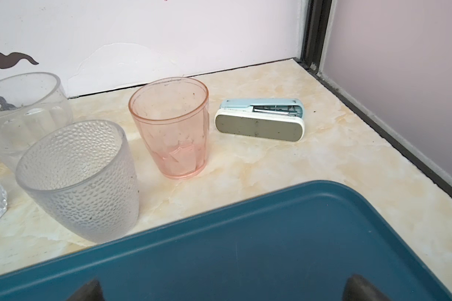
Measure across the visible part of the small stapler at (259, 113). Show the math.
True size ≈ 4.8 cm
Opposite edges: (259, 98), (259, 137)
Size in the image = 137 - 98 = 39 px
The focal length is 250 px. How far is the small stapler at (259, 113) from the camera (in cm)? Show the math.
Depth = focal length × true size / size in the image = 250 × 4.8 / 39 = 30.8 cm
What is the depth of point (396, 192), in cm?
24.0
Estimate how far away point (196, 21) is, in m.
0.434
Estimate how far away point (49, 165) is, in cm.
19.7
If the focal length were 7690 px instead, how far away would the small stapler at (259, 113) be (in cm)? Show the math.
Depth = focal length × true size / size in the image = 7690 × 4.8 / 39 = 946.5 cm
